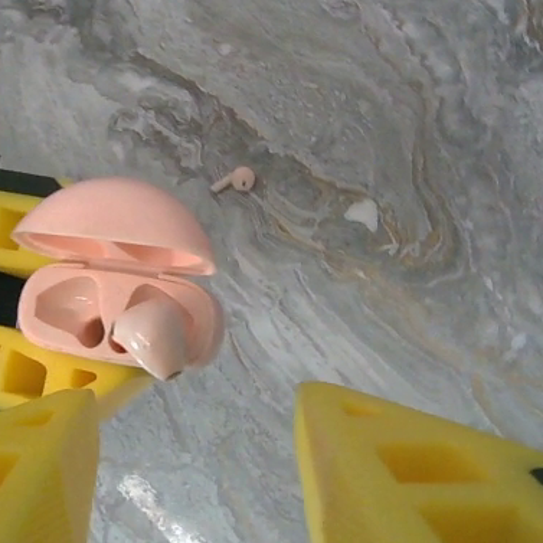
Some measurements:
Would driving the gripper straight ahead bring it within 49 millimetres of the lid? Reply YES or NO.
YES
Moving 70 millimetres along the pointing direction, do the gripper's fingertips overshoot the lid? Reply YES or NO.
YES
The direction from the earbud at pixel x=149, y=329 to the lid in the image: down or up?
up
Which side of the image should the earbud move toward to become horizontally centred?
right
